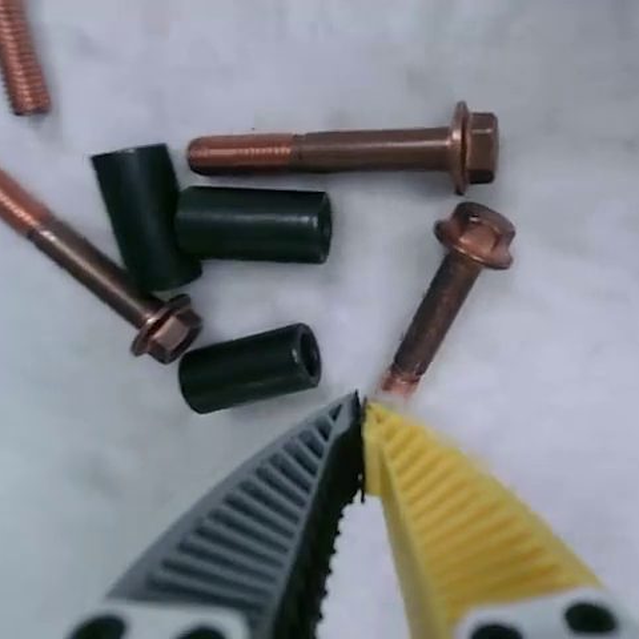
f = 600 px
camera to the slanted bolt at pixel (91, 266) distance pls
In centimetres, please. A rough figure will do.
15 centimetres
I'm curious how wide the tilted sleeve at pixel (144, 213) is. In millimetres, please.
15 millimetres
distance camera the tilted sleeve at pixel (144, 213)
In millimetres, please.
139 millimetres
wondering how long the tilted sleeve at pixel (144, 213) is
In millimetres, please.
33 millimetres
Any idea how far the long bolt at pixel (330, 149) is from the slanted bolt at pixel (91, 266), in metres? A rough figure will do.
0.07 metres
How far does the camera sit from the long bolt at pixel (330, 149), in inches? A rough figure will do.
5 inches
